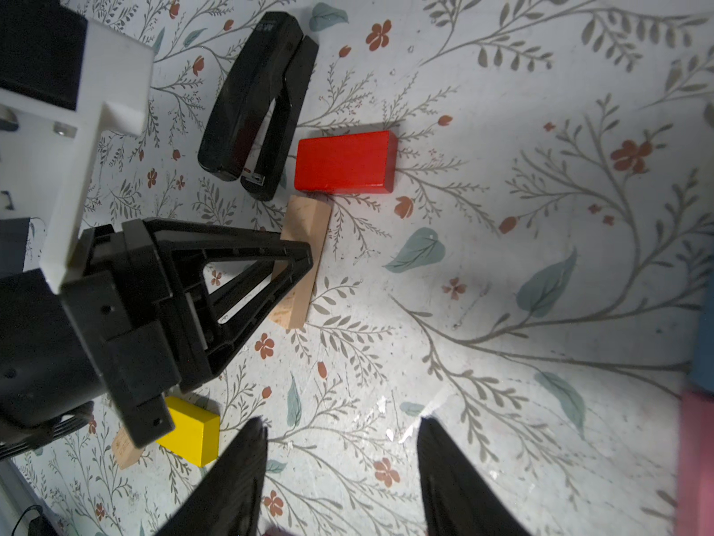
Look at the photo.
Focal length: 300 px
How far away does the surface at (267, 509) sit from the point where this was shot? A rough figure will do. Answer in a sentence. In this image, the depth of the surface at (267, 509) is roughly 0.20 m.
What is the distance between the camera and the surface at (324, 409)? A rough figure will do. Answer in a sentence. The surface at (324, 409) lies at roughly 0.19 m from the camera.
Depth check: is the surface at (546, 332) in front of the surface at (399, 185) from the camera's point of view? Yes
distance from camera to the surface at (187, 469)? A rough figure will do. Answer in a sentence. From the lens, the surface at (187, 469) is about 0.24 m away.
